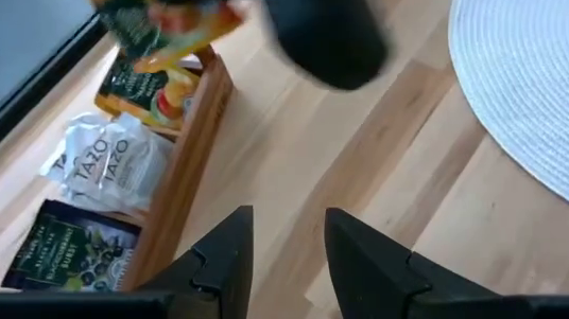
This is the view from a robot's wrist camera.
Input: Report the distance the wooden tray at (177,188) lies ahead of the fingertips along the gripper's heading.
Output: Something like 16.3 cm.
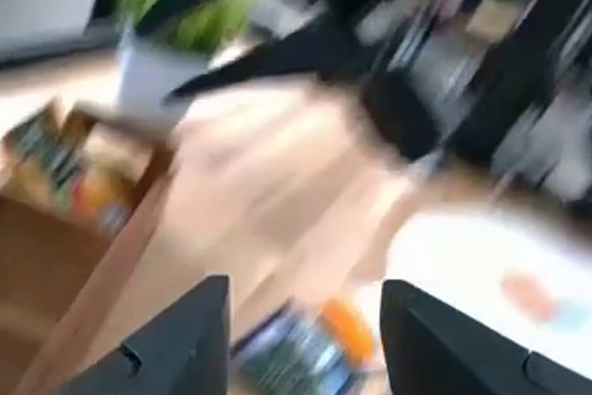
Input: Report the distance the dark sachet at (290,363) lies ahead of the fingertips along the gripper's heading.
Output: Something like 17.9 cm.
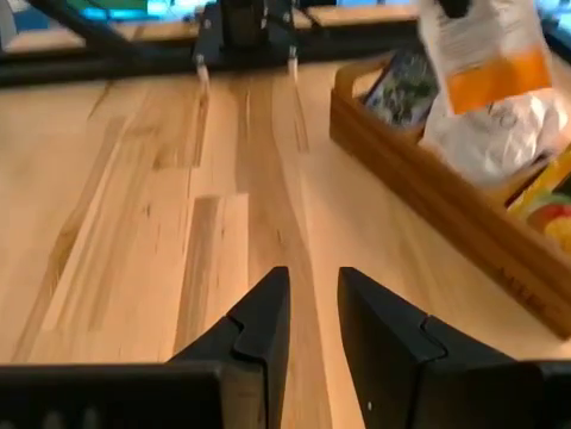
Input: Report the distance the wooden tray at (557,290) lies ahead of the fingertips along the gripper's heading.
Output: Something like 8.6 cm.
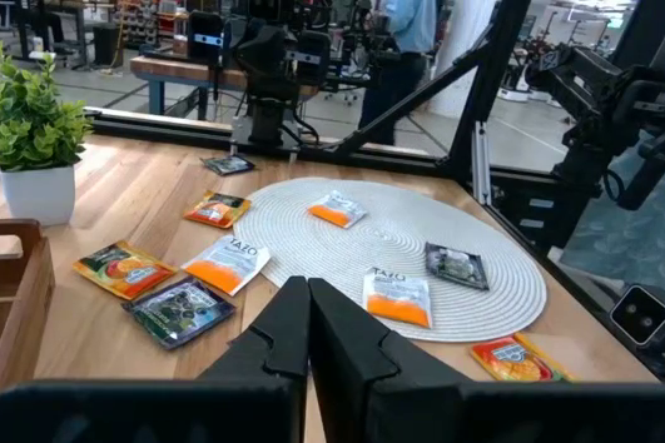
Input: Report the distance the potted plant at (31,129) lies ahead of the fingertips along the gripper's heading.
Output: Something like 30.3 cm.
